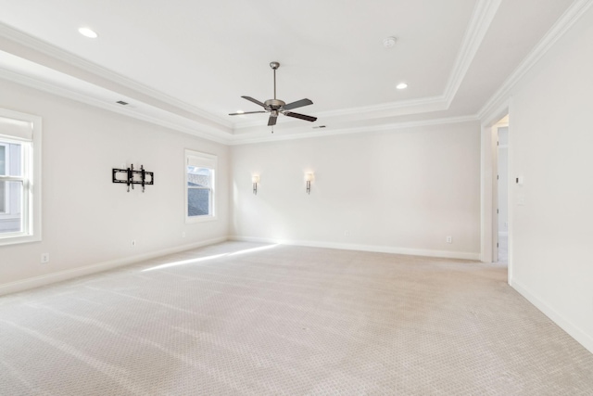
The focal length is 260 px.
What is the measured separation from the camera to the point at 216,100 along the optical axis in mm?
4785

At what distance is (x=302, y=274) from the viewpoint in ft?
13.5

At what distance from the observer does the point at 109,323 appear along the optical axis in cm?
257

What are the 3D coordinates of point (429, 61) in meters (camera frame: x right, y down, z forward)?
(1.73, -1.77, 3.34)

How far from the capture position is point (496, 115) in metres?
4.19

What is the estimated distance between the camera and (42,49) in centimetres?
300

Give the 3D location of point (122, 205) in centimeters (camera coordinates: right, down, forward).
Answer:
(-315, 13, 466)

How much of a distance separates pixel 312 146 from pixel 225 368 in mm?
5206

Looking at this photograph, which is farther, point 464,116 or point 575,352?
point 464,116

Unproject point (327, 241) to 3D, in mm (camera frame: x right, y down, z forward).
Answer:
(754, 1057, 6250)

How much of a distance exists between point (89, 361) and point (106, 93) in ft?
11.9

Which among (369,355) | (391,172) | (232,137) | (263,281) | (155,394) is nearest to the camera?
(155,394)

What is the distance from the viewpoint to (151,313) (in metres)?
2.78

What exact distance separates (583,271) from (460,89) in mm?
2681

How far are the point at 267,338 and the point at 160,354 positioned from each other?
0.85 m

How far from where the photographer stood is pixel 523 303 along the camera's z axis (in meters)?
2.96

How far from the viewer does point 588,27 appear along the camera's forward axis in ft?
6.86

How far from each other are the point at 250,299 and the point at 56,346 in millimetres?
1768

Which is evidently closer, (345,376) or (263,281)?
(345,376)

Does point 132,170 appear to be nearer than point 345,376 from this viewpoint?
No

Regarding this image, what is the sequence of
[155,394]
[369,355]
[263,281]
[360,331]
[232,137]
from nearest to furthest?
[155,394] < [369,355] < [360,331] < [263,281] < [232,137]

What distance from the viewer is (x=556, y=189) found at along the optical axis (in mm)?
2514

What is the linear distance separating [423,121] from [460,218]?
208 cm
